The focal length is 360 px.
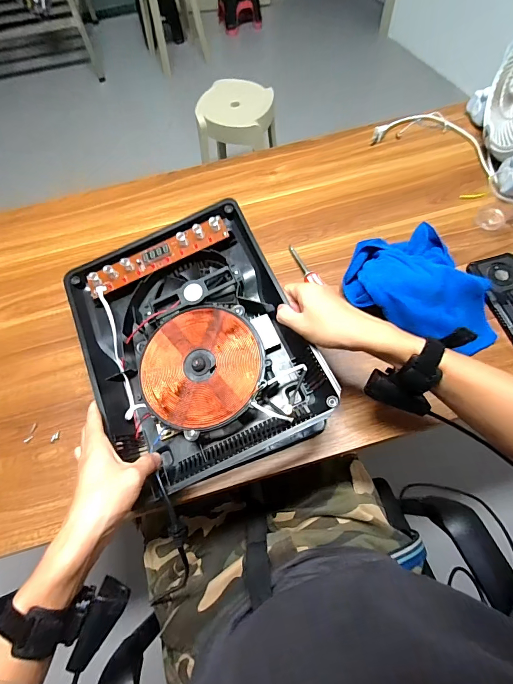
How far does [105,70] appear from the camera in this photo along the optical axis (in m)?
2.205

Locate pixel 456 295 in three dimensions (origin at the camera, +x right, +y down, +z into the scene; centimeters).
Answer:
(28.5, -6.7, 51.3)

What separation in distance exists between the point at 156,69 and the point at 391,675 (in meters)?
2.795

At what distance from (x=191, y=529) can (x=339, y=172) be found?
70.1 cm

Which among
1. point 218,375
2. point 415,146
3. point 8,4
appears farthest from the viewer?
point 8,4

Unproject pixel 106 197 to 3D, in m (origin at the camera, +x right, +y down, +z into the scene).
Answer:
(-0.310, -0.300, 0.750)

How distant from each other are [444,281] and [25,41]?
2.758 meters

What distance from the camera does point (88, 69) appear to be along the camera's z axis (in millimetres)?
2156

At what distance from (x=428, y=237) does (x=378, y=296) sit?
15.7 cm

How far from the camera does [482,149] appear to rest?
700mm

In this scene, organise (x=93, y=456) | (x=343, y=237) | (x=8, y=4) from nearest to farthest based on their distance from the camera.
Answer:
(x=93, y=456) → (x=343, y=237) → (x=8, y=4)

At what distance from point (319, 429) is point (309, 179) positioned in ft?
1.554

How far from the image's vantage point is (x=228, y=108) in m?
1.290

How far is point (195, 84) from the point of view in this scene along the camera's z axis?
218.5cm

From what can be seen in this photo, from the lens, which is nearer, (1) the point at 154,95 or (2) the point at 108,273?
(2) the point at 108,273

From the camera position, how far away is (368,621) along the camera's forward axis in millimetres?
354

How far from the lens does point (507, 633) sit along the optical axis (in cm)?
28.9

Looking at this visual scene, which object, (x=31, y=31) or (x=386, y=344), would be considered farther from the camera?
(x=31, y=31)

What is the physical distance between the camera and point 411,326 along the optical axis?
0.504 m

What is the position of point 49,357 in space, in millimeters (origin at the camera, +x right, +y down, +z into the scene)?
(-312, 23, 544)

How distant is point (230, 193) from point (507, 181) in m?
0.490

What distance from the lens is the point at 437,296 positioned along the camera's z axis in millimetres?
506

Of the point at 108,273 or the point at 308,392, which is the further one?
the point at 108,273
